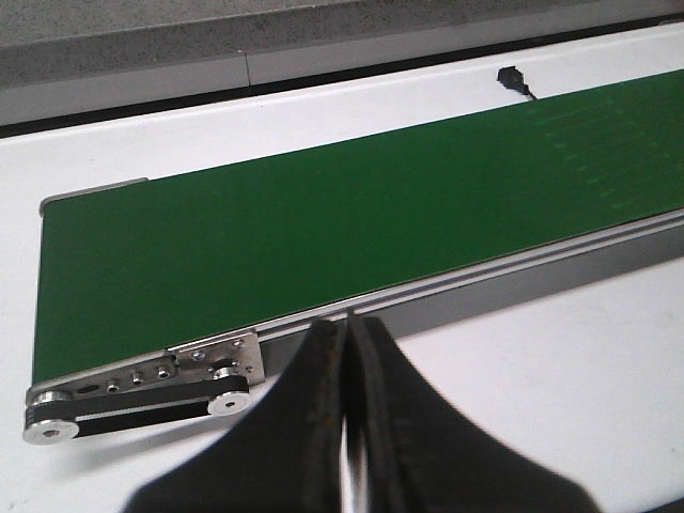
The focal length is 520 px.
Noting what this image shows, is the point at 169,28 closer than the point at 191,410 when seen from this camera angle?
No

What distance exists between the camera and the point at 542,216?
0.382 metres

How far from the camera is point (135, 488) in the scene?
31.9 centimetres

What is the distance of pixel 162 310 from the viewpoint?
1.090ft

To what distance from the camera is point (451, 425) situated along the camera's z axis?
0.244 feet

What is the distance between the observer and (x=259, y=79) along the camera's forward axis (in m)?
0.590

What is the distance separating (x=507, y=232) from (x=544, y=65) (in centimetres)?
34.5

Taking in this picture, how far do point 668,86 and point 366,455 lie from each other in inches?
20.37

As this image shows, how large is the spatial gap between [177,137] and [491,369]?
0.379 metres

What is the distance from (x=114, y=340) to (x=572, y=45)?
0.618m

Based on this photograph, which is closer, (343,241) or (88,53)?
(343,241)

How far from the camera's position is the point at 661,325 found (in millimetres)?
399

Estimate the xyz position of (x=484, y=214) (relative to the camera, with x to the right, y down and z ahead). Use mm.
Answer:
(104, -14, 384)

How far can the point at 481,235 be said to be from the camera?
37.0 centimetres

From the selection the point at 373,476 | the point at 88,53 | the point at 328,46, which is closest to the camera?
the point at 373,476

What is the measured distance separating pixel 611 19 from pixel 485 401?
55.6 centimetres

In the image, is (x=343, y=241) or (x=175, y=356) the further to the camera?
(x=343, y=241)

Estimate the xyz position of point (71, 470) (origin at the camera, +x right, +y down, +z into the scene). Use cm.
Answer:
(-17.3, 15.1, 33.5)

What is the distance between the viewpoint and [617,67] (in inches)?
24.52

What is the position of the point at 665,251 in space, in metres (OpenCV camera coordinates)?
(0.267, 0.016, 0.439)

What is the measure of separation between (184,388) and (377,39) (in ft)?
1.425

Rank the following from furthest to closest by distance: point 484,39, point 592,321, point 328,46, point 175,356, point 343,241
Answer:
point 484,39, point 328,46, point 592,321, point 343,241, point 175,356

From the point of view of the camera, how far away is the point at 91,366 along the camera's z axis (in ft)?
1.008
